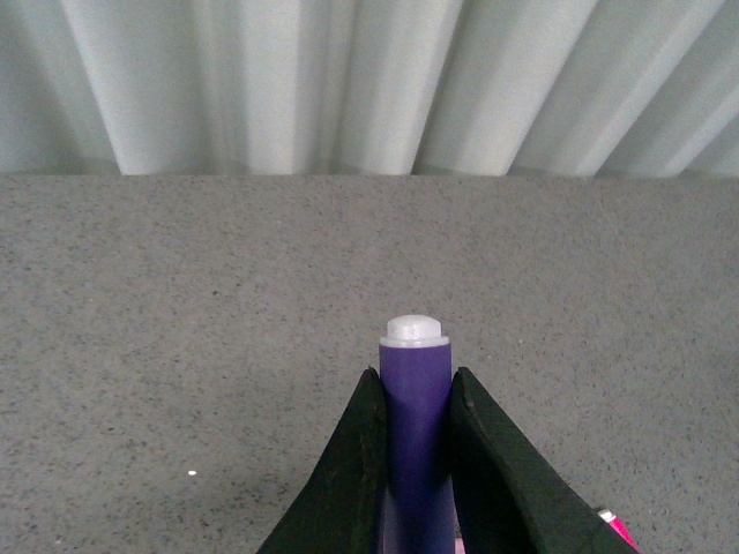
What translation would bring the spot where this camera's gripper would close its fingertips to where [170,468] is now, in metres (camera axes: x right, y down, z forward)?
(-0.135, 0.096, 0.189)

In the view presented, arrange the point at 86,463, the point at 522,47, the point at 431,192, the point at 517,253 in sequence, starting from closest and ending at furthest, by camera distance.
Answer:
the point at 86,463, the point at 522,47, the point at 517,253, the point at 431,192

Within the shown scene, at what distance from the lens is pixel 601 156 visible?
519 millimetres

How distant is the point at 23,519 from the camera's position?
0.26m

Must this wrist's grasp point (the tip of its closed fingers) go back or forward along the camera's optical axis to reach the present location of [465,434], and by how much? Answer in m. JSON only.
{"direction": "back", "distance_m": 0.023}

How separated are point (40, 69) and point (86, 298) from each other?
191mm

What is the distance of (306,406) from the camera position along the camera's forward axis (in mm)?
331

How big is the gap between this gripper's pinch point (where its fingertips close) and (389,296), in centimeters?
30.5

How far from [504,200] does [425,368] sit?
44.4cm

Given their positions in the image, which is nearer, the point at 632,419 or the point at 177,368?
the point at 177,368

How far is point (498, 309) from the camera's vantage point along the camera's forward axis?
16.01 inches

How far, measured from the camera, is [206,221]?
16.60 inches

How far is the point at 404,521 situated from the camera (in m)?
0.09

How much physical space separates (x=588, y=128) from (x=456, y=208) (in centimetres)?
16.9

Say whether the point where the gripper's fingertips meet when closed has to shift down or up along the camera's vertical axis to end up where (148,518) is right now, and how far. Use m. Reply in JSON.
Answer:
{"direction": "down", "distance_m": 0.119}

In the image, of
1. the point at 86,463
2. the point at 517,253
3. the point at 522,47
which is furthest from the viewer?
the point at 517,253

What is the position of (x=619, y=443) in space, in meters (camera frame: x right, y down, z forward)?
(0.190, 0.121, 0.346)

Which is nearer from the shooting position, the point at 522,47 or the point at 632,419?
the point at 632,419

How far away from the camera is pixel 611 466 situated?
335 mm

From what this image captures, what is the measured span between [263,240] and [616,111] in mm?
378

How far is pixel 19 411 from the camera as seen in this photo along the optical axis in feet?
0.97

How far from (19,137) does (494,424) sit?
0.48 metres

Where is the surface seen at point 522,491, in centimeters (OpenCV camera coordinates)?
(2.2, 3.0, 6.5)

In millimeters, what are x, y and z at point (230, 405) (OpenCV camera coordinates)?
(-97, 85, 322)

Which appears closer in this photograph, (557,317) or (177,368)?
(177,368)

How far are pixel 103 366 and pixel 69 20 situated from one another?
0.24 meters

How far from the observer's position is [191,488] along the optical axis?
0.28 m
